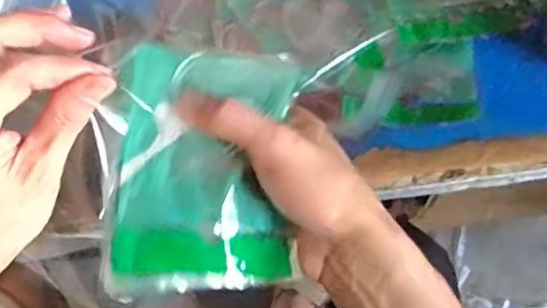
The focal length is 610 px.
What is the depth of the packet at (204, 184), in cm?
34.8
